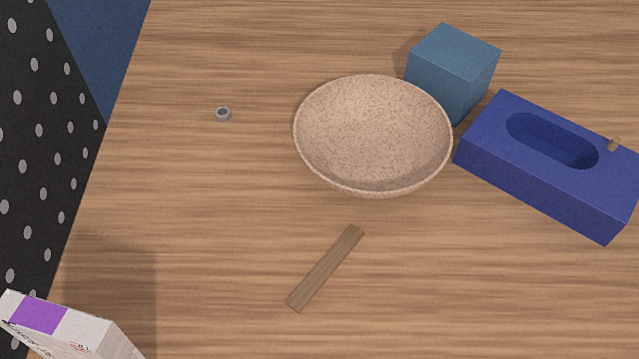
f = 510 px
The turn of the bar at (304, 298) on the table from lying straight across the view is 52 deg.
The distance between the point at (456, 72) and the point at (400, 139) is 69 millimeters.
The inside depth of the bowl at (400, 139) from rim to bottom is 29 millimeters.
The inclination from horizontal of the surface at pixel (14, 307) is 0 deg.
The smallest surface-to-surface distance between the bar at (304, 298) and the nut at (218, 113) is 148 millimeters.
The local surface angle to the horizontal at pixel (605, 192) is 0 deg.
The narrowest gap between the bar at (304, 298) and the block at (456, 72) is 136 millimeters.
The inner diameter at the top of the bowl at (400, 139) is 118 millimeters.
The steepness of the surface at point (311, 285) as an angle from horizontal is 1 deg.
